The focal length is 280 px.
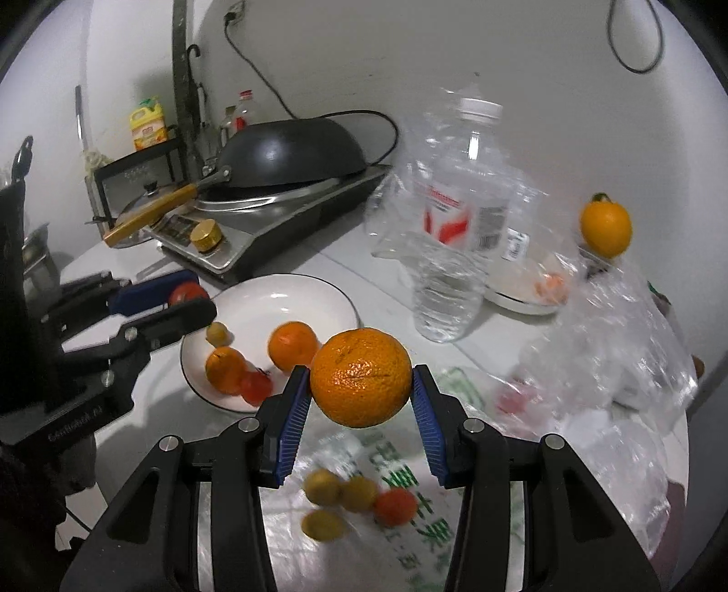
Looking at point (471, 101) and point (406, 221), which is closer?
point (471, 101)

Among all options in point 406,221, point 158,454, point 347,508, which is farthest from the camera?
point 406,221

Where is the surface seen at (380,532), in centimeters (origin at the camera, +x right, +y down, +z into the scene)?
(1.4, 16.0, 14.1)

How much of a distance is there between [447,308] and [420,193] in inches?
4.71

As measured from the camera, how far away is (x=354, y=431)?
0.666 feet

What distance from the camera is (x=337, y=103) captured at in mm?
539

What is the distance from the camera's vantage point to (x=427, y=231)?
0.231 m

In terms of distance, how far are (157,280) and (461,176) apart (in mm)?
214

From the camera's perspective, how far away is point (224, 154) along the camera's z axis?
0.412 meters

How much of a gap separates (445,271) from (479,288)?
3.9cm

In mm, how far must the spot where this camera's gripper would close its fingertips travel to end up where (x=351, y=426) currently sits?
30

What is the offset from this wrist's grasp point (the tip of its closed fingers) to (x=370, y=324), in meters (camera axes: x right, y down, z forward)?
(0.010, -0.008, 0.171)

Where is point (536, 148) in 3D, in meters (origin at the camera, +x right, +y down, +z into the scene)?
(0.314, -0.266, 0.373)

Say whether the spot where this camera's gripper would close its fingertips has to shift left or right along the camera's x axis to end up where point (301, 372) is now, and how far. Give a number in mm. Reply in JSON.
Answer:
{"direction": "left", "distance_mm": 25}

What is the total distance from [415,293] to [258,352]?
168mm

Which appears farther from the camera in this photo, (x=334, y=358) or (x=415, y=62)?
(x=415, y=62)

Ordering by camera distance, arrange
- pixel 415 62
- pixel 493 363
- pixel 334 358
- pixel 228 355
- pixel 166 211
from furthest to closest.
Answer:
pixel 415 62 → pixel 166 211 → pixel 493 363 → pixel 228 355 → pixel 334 358

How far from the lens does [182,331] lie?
11.8 cm

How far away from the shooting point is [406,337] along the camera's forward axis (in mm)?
286

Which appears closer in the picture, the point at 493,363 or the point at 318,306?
the point at 493,363

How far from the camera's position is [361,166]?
479 millimetres

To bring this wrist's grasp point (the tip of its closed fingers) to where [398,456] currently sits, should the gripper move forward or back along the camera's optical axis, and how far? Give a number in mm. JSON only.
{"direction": "forward", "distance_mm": 59}

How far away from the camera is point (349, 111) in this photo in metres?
0.531

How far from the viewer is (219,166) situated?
40.8cm

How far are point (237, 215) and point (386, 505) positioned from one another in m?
0.370

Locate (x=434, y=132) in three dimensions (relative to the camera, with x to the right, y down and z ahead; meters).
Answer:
(0.079, -0.174, 0.252)

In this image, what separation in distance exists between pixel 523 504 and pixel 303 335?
22.5cm
